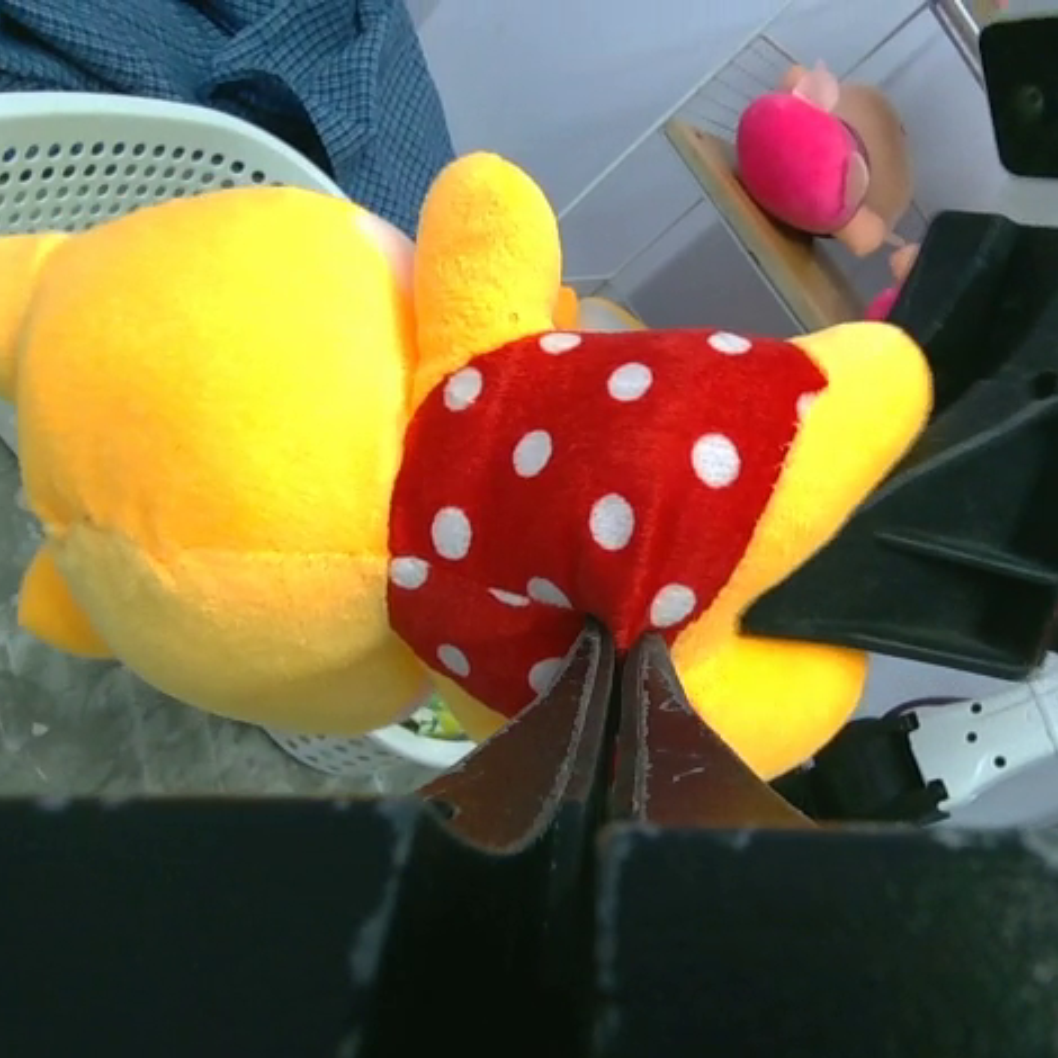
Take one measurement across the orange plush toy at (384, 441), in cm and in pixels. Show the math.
Physical size ≈ 15.3 cm
Edges: (16, 406), (869, 489)
Apparent size = √((869 - 16)² + (489 - 406)²) = 857 px
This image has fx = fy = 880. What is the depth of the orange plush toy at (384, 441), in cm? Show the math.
Distance from the camera = focal length · physical size / apparent size = 880 · 15.3 / 857 = 15.7 cm
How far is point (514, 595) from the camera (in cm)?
15.0
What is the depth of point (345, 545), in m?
0.156
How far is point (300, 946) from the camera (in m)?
0.031
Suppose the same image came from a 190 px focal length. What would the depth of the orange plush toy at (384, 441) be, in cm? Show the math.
Distance from the camera = focal length · physical size / apparent size = 190 · 15.3 / 857 = 3.4 cm
